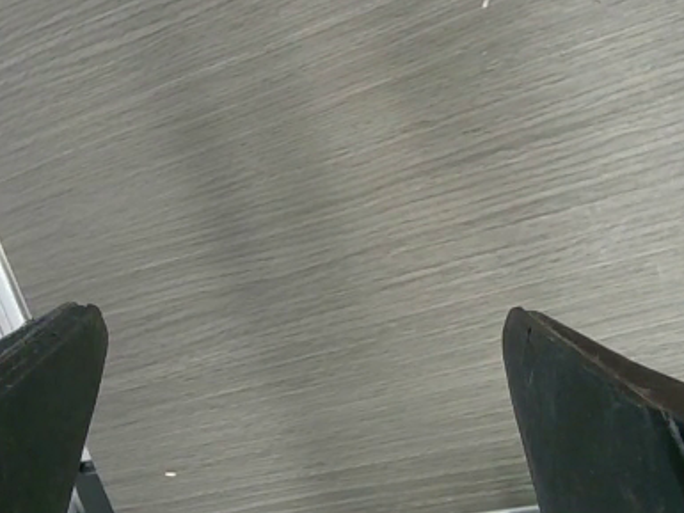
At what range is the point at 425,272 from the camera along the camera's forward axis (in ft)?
0.995

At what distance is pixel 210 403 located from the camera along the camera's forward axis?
1.157 ft

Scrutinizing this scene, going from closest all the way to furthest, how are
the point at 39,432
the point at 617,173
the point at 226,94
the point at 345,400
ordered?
the point at 39,432 < the point at 617,173 < the point at 226,94 < the point at 345,400

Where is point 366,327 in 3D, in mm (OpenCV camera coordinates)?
(11, 32, 318)

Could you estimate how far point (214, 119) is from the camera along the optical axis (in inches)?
12.13

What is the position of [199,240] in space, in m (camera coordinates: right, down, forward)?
(-0.067, -0.008, 0.328)

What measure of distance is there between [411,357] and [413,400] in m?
0.021

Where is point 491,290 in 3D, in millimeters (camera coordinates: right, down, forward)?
(63, 14, 298)

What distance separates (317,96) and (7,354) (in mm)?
208

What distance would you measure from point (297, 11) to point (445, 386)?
17.5 centimetres

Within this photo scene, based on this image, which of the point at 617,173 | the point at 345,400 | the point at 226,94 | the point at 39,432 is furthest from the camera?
the point at 345,400

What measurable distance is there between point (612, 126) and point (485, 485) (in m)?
0.169

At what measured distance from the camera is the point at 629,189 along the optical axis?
10.72 inches

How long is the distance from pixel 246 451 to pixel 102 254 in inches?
4.83

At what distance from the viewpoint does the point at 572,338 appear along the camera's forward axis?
121 millimetres

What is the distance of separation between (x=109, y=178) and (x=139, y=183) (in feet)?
0.054

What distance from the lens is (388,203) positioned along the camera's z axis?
299 millimetres

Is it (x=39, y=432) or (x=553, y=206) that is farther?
(x=553, y=206)

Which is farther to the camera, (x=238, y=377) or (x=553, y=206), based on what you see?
(x=238, y=377)

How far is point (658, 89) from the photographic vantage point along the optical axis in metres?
0.260

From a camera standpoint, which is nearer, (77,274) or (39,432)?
(39,432)

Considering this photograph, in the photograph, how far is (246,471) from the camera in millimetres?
358

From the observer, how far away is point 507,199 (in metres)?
0.286
